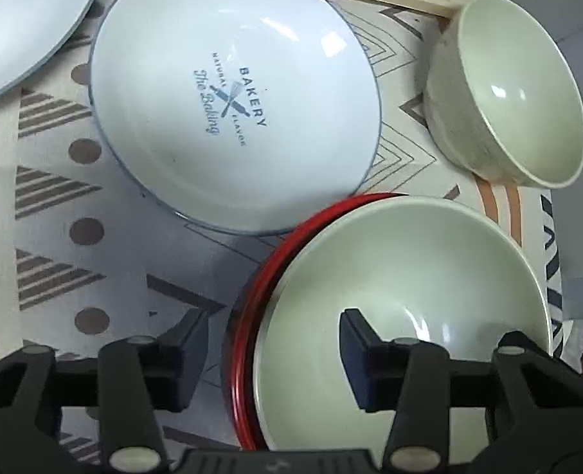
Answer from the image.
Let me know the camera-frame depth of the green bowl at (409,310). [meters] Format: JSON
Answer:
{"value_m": 0.243}
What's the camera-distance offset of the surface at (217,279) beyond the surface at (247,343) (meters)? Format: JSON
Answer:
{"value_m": 0.076}
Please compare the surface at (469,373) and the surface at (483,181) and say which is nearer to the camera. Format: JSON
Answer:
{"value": "surface at (469,373)"}
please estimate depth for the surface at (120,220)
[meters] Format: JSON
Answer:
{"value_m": 0.237}
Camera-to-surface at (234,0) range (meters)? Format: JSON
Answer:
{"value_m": 0.269}
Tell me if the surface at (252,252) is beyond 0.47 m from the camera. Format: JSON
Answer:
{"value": false}
